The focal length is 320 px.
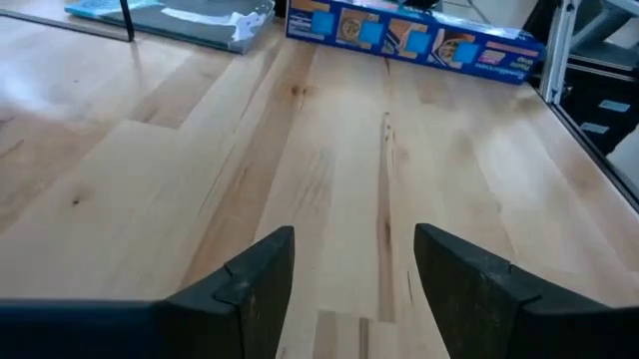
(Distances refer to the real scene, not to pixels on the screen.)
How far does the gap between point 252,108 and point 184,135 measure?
2.79 inches

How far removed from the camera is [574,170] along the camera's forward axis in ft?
1.063

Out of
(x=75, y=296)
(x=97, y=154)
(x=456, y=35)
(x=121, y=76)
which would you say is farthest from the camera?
(x=456, y=35)

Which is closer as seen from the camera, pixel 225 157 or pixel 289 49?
pixel 225 157

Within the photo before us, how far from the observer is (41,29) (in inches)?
13.60

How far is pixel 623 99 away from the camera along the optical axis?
52.7 cm

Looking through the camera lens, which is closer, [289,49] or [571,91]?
[289,49]

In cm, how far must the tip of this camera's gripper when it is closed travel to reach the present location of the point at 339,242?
10.1

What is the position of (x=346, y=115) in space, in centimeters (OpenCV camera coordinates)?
(2.5, -6.7, 32.3)

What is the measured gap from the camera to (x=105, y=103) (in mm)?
271

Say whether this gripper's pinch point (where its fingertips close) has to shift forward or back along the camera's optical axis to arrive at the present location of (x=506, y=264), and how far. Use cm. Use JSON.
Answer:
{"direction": "back", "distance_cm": 3.6}

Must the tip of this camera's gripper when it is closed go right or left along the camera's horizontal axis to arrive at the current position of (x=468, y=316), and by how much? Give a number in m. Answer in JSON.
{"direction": "right", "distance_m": 0.024}

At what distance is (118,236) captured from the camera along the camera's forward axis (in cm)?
18.4

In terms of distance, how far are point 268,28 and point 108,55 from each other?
0.697ft

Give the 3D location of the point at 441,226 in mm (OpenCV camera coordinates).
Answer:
(87, 33, 235)

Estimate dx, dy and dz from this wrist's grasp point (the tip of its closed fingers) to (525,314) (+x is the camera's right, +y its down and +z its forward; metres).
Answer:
(0.025, 0.004, -0.054)

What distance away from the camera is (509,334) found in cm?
6.0

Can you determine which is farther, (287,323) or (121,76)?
(121,76)

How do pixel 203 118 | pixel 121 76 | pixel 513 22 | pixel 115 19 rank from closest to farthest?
pixel 203 118, pixel 121 76, pixel 115 19, pixel 513 22

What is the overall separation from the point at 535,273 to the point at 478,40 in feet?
1.106

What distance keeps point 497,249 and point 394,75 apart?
26.6 centimetres

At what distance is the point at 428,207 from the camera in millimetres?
247

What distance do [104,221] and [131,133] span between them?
8.8cm

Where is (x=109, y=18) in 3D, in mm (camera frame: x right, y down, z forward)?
(-253, -195, 381)

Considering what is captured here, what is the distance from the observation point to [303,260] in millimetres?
194

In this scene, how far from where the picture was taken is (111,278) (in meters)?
0.166

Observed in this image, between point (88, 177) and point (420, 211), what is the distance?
23.2 centimetres
